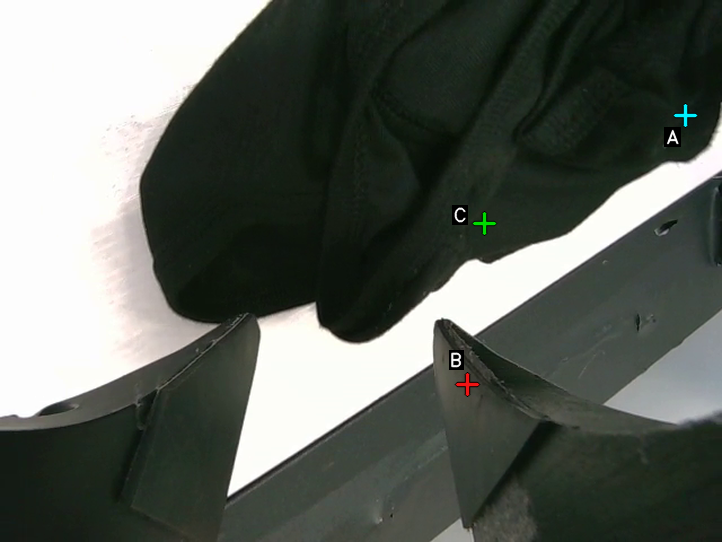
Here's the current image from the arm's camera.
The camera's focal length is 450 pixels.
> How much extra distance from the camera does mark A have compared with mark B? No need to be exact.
36 mm more distance.
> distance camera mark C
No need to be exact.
Depth: 175 mm.
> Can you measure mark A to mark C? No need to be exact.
I'd say 71 mm.
